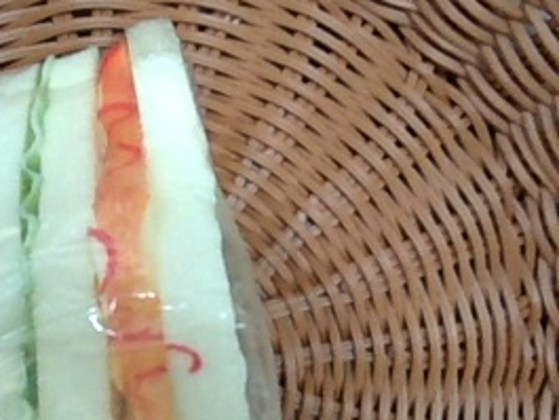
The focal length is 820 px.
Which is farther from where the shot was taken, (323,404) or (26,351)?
(323,404)

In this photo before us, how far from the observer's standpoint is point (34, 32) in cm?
20.2

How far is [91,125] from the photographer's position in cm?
15.7

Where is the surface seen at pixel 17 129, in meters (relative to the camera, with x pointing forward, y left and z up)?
(0.160, 0.052, 0.016)

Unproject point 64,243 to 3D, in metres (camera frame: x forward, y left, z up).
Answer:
(0.141, 0.038, -0.006)

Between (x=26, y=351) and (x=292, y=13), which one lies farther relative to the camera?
(x=292, y=13)

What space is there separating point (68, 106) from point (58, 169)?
0.017m

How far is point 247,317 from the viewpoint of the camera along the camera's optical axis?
0.467ft

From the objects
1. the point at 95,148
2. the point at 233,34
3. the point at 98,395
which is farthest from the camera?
the point at 233,34

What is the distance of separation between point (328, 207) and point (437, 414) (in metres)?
0.062

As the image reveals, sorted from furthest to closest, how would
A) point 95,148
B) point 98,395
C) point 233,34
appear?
point 233,34 > point 95,148 > point 98,395

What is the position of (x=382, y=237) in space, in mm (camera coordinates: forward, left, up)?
(216, -26, -7)

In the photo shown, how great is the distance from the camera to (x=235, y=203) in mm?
211

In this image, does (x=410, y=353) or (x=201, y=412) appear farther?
(x=410, y=353)

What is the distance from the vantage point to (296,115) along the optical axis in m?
0.211

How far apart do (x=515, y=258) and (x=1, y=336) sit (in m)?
0.140

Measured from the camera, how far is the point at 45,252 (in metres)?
0.141

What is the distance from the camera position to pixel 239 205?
0.212 m

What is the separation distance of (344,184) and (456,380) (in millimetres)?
60

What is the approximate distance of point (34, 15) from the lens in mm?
202

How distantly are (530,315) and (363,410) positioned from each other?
0.167 feet

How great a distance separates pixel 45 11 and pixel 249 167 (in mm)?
64

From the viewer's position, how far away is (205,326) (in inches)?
5.35
